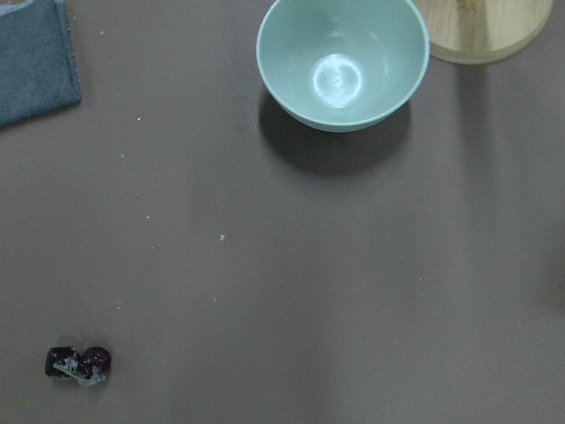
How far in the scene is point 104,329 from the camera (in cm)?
34.8

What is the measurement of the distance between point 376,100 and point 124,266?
0.263 meters

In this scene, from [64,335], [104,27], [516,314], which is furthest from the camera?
[104,27]

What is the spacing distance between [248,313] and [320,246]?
8.2cm

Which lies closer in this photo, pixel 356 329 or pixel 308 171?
pixel 356 329

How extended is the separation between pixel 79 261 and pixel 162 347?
0.107 meters

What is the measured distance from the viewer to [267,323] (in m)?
0.339

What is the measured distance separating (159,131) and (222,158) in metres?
0.067

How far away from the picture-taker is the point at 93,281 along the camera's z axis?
356 millimetres

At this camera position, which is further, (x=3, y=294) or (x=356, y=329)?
(x=3, y=294)

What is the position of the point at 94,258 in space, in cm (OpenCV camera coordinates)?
(-16.7, 4.2, 36.0)

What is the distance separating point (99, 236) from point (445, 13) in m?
0.370

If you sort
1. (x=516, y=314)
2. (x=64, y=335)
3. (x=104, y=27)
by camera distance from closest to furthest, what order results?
(x=516, y=314), (x=64, y=335), (x=104, y=27)

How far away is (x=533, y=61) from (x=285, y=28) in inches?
8.88

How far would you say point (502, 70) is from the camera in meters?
0.367

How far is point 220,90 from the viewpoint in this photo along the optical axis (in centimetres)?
38.2

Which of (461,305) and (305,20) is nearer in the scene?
(461,305)

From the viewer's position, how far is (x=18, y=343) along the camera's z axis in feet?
1.150

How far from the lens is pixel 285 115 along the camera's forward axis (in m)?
0.373

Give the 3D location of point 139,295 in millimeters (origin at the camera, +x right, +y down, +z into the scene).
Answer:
(-124, 73, 351)

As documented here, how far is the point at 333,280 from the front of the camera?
342 millimetres

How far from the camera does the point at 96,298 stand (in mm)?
353

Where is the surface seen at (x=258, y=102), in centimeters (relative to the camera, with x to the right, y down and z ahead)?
(-2.3, -9.9, 37.6)
